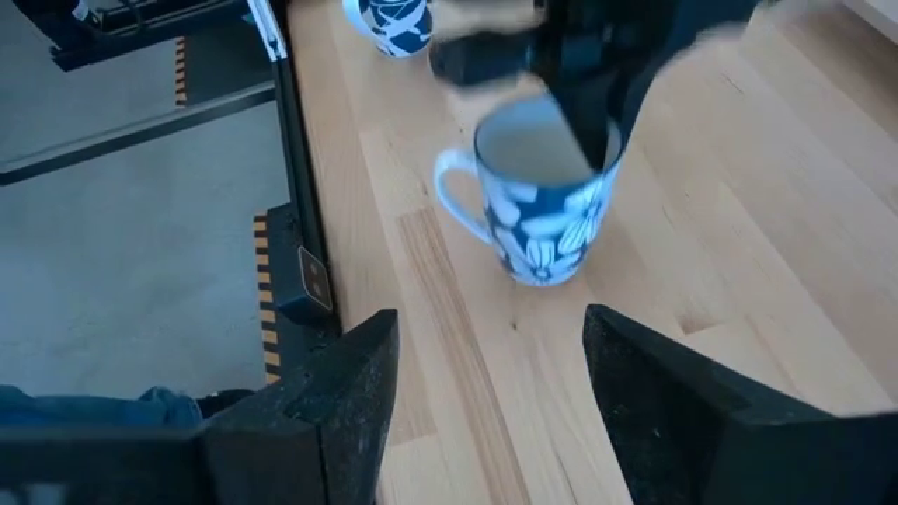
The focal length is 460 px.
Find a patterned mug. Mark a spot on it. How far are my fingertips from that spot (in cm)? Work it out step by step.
Where the fingertips would meet: at (491, 329), depth ≈ 10.9 cm
Patterned mug: at (547, 194), depth ≈ 23.6 cm
Forward = object depth − fingertip depth = 23.6 − 10.9 = 12.7 cm
Right of the fingertips ≈ 4.2 cm
Down from the fingertips ≈ -4.9 cm
Distance = √(forward² + right² + down²) = √(12.7² + 4.2² + (-4.9)²) = 14.2 cm
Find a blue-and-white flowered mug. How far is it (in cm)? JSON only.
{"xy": [394, 21], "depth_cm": 45.2}
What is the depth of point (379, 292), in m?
0.37
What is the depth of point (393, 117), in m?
0.46
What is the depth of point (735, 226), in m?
0.35
